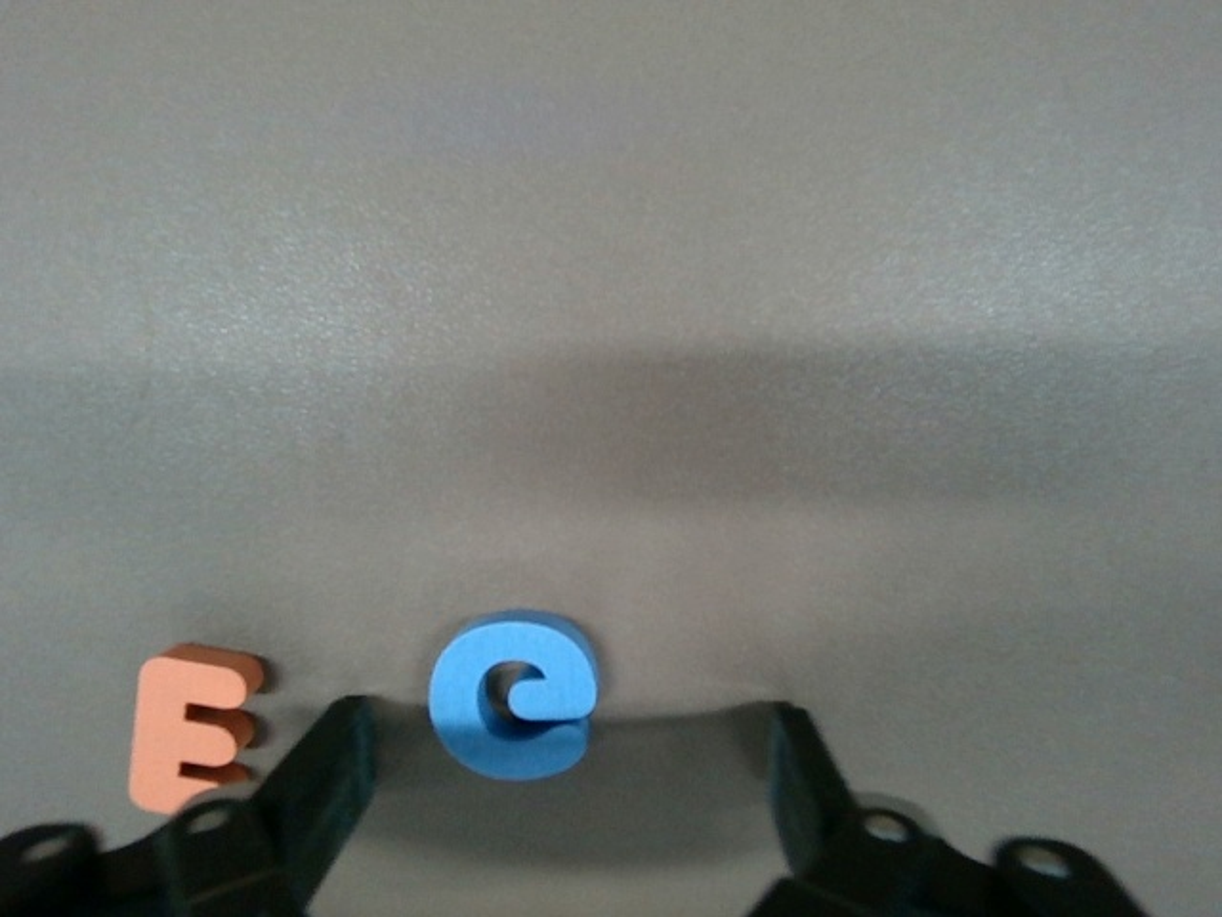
In the real world, how wide is the blue letter, in centimetres? Number only.
3.1
